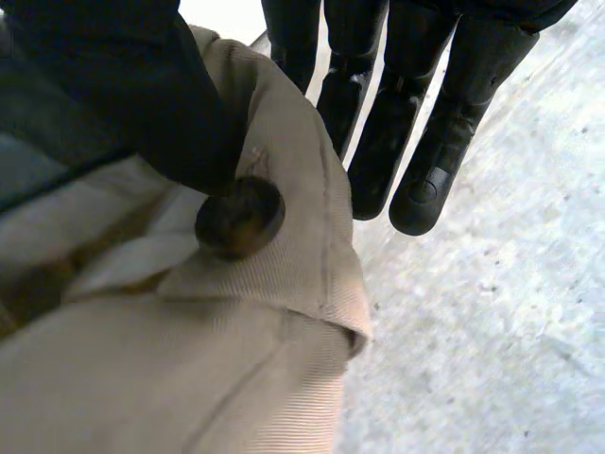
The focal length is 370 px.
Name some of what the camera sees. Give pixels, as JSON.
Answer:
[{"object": "waistband cloth", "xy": [237, 359]}, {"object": "dark button", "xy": [241, 216]}]

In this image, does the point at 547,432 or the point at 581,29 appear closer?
the point at 547,432

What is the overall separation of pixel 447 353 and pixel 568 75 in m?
0.536

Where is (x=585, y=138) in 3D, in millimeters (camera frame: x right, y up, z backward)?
(478, 142, -615)

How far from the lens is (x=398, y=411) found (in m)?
0.562

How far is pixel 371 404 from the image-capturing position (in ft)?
1.889

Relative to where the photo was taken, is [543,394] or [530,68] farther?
[530,68]

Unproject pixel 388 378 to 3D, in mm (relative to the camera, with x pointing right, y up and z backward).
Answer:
(141, -243, -581)

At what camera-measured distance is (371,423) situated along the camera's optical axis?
0.566 metres

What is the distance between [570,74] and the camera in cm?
65.8

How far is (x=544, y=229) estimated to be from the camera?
0.586 meters

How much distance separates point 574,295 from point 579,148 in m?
0.249

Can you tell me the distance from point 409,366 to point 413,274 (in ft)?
0.477

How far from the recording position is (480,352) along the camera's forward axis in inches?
21.90

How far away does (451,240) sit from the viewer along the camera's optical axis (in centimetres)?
62.3

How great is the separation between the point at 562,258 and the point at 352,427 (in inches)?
16.33

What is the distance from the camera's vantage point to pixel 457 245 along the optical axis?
2.029ft
